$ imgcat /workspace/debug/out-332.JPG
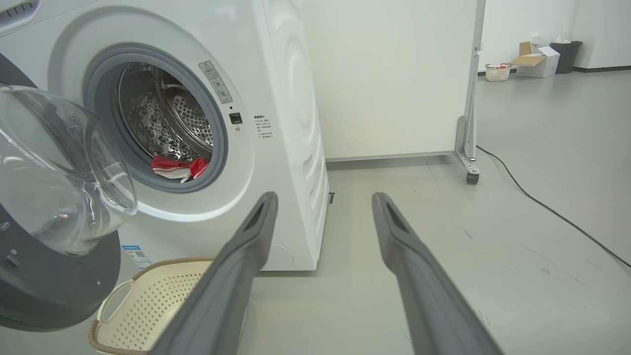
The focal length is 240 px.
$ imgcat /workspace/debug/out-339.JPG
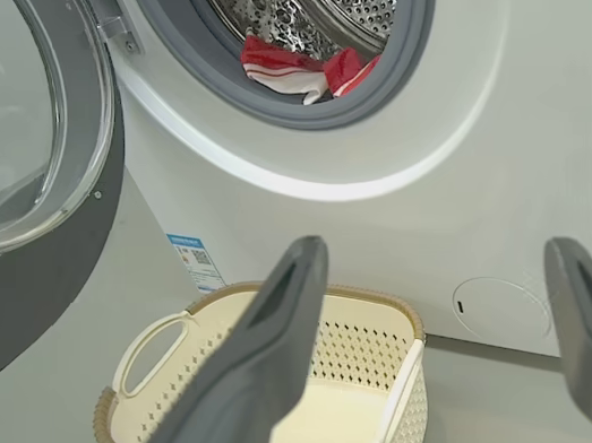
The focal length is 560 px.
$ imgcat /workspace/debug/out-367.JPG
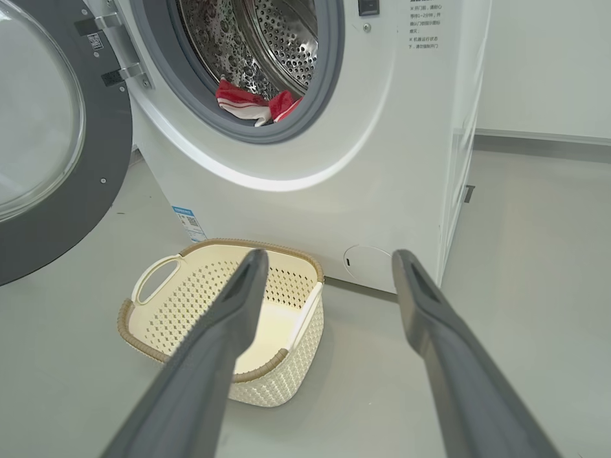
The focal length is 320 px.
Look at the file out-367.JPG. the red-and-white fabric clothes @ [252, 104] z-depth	20.6 inches
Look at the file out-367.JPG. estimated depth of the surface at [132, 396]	19.5 inches
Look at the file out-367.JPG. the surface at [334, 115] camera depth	15.5 inches
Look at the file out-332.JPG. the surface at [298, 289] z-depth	23.9 inches
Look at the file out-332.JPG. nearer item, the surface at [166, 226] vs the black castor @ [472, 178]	The surface at [166, 226]
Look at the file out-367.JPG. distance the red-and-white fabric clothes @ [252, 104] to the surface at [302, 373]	16.5 inches
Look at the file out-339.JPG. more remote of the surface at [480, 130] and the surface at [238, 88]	The surface at [238, 88]
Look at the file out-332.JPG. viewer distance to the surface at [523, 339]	17.3 inches
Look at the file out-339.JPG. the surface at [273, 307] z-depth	3.5 inches
